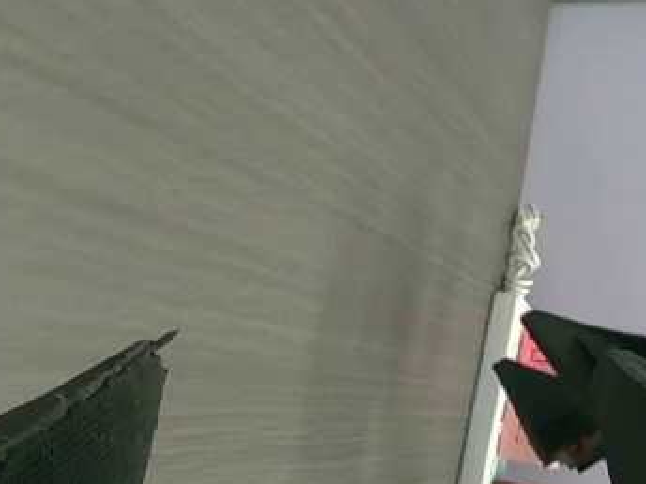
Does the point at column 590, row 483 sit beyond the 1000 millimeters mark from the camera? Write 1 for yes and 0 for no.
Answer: 0
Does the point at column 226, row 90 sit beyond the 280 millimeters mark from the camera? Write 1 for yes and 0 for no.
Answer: 1
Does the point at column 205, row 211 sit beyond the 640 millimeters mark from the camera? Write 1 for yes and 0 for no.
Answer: 0
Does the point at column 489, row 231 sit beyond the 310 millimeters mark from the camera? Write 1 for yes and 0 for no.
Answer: 1
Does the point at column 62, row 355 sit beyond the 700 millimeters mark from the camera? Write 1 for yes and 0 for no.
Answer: 0
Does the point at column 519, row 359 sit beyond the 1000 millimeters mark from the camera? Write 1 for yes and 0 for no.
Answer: 0
